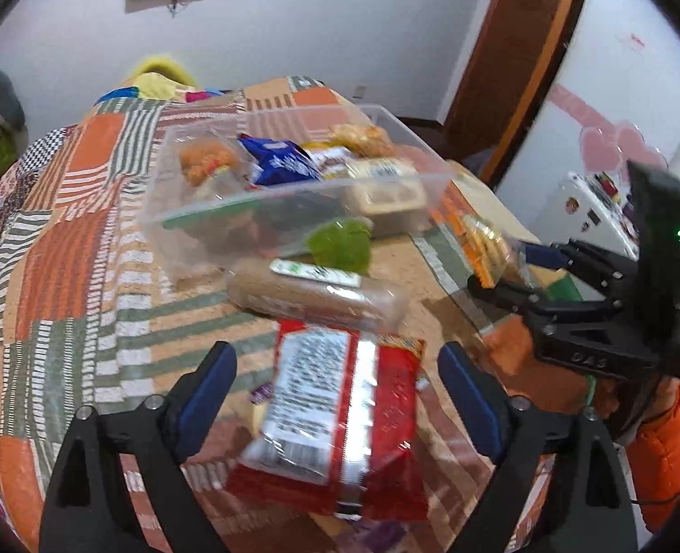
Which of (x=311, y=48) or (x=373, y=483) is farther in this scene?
(x=311, y=48)

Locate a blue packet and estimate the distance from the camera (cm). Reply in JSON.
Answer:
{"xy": [283, 160], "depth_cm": 21.0}

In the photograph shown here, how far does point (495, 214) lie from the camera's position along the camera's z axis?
1.021ft

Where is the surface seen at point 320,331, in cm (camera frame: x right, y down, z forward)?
(-1.1, 3.1, 15.4)

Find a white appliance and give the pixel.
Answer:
[584, 210]

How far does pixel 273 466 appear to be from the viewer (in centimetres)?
9.6

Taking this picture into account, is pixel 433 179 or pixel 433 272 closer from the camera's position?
pixel 433 179

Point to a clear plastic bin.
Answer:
(292, 192)

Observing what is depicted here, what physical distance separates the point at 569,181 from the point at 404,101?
5.191ft

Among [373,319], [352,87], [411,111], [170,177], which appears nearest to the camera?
[373,319]

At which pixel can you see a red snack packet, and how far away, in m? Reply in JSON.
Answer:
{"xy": [342, 425], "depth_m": 0.113}

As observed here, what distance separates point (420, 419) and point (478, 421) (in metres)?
0.098

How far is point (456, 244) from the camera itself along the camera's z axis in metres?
0.257

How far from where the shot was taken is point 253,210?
17.9 centimetres

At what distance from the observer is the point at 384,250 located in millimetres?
245

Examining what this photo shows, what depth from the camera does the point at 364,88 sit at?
5.064ft

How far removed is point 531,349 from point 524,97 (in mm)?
1212

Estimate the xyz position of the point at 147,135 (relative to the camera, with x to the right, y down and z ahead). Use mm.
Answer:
(-377, -272, 399)

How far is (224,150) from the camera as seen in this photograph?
0.215 meters

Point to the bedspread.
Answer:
(87, 247)

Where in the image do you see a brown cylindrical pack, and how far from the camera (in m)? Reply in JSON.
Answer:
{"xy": [315, 292], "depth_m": 0.174}

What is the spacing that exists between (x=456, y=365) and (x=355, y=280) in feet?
0.312

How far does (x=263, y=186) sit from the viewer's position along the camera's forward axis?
0.201 meters
